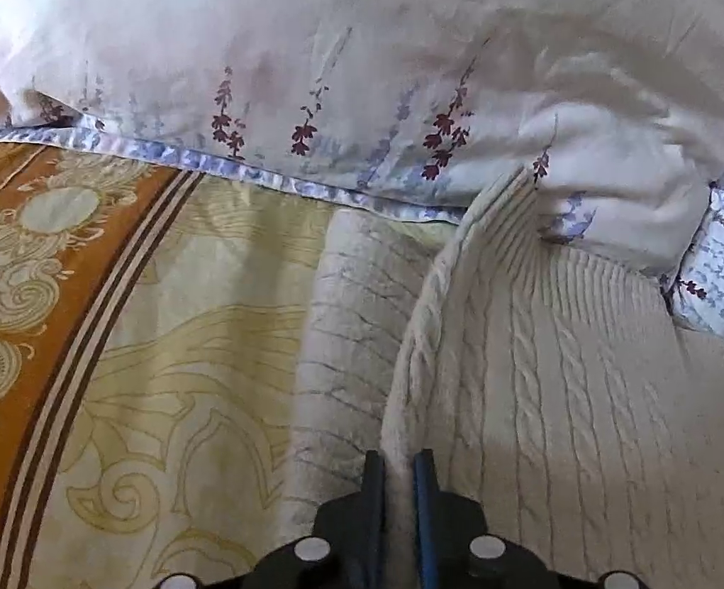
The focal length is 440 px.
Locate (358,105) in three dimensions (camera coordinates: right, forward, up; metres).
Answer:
(-0.003, 0.181, 0.084)

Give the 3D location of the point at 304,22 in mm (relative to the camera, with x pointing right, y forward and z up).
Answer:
(-25, 153, 112)

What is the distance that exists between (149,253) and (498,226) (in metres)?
0.155

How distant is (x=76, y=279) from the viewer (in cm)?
15.1

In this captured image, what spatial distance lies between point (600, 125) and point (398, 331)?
166mm

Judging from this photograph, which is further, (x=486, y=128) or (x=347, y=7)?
(x=486, y=128)

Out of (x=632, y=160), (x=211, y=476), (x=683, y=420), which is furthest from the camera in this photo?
(x=632, y=160)

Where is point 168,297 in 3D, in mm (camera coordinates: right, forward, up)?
(-76, 160, 1)

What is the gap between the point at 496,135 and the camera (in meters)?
0.199

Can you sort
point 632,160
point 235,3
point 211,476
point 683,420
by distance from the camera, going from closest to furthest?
point 211,476, point 235,3, point 683,420, point 632,160

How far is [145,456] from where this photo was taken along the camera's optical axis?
11.6 cm

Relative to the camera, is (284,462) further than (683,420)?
No

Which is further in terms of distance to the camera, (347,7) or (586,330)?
(586,330)

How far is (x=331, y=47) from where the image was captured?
0.529 feet

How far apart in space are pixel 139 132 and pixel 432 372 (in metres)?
0.186

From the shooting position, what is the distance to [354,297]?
16.1cm

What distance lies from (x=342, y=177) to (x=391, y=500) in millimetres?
162

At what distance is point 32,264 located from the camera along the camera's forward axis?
148 millimetres

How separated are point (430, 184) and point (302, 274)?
0.261 ft

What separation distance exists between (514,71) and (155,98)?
0.166m

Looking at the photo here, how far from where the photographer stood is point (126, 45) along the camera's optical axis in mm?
153

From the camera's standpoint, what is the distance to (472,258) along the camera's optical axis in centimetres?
17.7

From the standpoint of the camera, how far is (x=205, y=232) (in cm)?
19.0
